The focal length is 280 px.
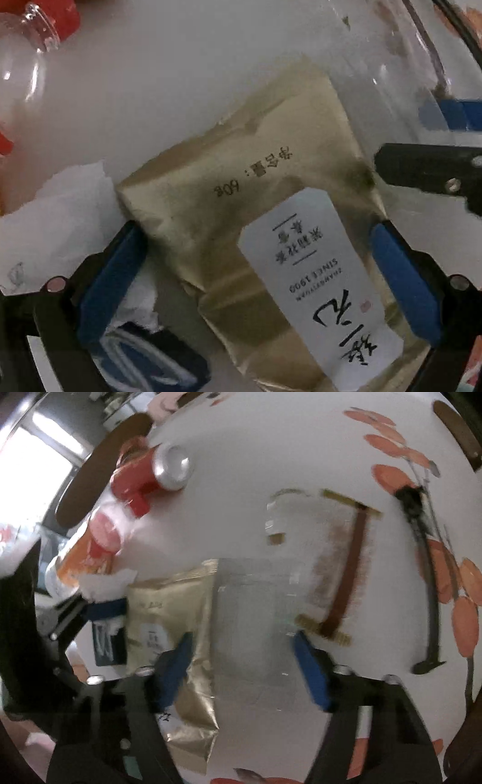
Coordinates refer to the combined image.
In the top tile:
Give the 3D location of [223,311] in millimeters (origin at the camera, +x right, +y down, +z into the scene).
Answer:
(-7, 48, 108)

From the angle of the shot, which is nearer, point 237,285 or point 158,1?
point 237,285

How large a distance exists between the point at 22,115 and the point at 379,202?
0.612ft

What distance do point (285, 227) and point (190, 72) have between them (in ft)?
0.28

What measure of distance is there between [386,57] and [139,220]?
16.8 centimetres

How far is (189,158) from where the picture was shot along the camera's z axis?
104 millimetres

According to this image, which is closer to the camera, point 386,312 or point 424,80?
point 386,312

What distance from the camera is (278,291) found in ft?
0.35

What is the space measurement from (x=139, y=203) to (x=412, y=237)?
139 mm

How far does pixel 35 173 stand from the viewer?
11.3cm

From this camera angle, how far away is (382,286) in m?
0.12

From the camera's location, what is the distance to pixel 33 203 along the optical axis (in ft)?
0.37

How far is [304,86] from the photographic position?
0.359 ft

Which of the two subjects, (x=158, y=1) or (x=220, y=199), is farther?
(x=158, y=1)

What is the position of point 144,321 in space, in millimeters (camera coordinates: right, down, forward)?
(-40, 53, 104)

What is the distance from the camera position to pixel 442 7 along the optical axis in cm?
15.3

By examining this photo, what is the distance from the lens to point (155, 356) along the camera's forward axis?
0.311 ft
